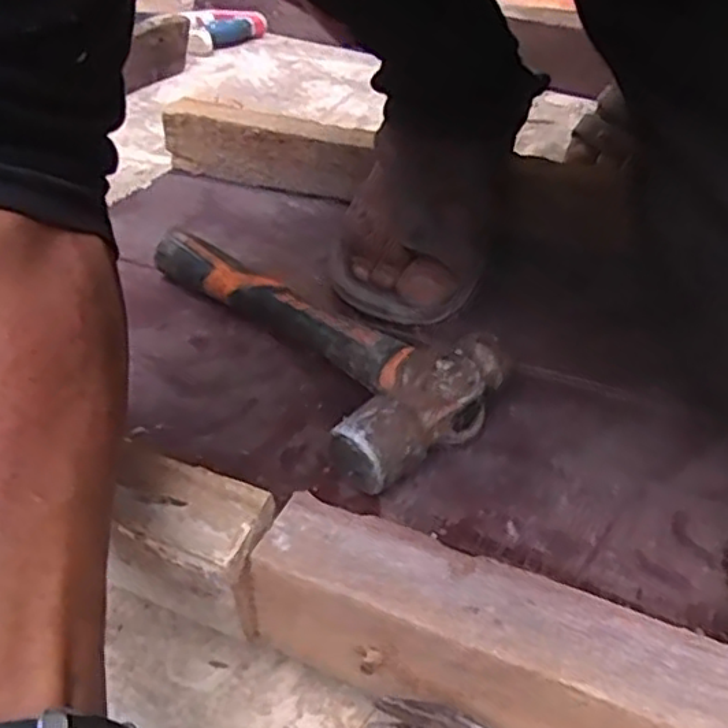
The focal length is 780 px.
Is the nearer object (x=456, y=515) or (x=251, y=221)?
(x=456, y=515)

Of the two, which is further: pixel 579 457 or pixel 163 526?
pixel 579 457

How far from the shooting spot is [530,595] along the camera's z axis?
0.894ft

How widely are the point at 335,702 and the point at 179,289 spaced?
0.280 meters

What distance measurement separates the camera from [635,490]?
15.19 inches

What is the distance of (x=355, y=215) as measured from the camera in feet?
1.785

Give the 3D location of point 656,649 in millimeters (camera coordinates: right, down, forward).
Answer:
(96, 94, 256)

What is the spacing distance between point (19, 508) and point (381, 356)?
242 mm

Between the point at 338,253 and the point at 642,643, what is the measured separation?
0.350 metres

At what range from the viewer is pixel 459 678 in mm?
272

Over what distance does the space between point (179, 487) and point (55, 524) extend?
0.104 meters

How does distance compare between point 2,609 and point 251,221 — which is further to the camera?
point 251,221

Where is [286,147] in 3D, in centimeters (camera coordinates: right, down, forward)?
(-6.2, -17.4, 62.3)

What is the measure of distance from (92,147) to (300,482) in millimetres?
193

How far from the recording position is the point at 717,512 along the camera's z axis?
366 mm

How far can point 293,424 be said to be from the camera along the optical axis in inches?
16.59

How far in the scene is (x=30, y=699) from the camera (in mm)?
176

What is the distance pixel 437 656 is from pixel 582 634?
0.163ft

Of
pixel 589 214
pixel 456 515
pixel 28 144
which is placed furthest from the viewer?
pixel 589 214

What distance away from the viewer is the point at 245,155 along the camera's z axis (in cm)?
64.2

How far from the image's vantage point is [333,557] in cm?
28.6

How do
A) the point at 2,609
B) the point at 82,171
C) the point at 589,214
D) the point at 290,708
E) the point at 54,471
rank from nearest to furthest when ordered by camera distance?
the point at 2,609
the point at 54,471
the point at 82,171
the point at 290,708
the point at 589,214

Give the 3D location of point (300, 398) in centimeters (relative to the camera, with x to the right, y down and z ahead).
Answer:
(-3.6, 2.0, 43.6)
